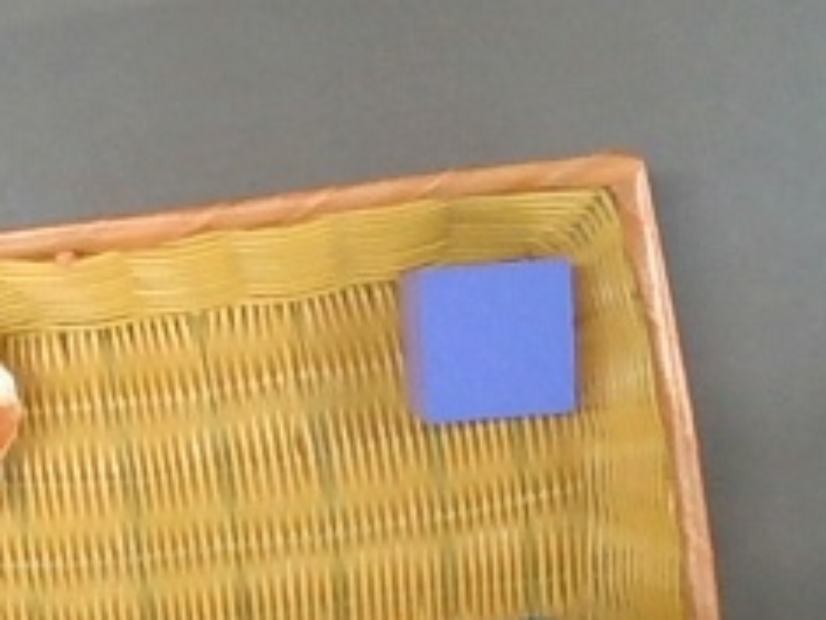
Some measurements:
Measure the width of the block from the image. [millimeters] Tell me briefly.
The block is approximately 66mm in width.
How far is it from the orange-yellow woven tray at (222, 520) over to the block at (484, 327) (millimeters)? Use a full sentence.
The straight-line distance between the orange-yellow woven tray at (222, 520) and the block at (484, 327) is 148mm.
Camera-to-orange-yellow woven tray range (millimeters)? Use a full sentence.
The range from the camera to the orange-yellow woven tray is 601mm.
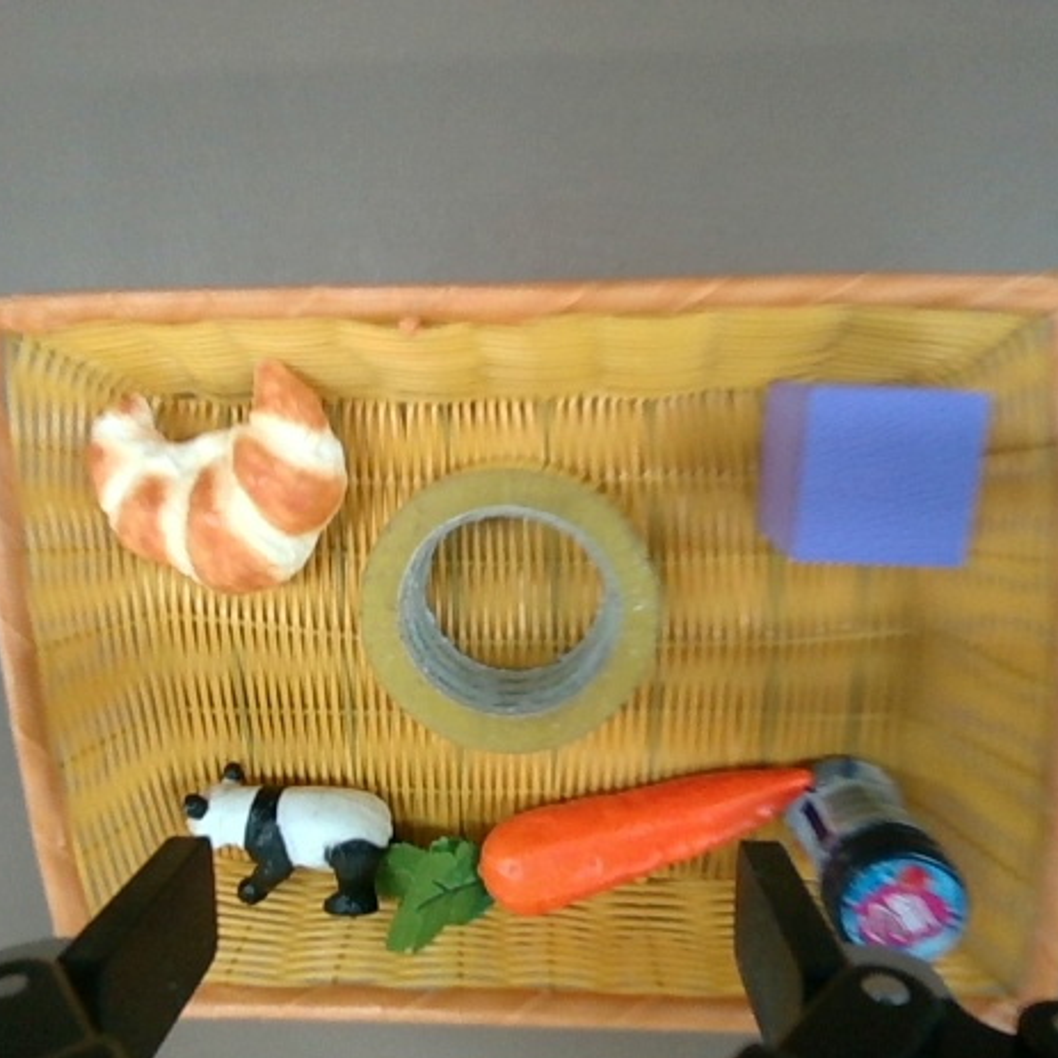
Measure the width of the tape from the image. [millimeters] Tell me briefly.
The tape is approximately 111mm in width.
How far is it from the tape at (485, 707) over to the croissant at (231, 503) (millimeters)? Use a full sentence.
The straight-line distance between the tape at (485, 707) and the croissant at (231, 503) is 123mm.
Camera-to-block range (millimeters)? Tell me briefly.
The range from the camera to the block is 300mm.
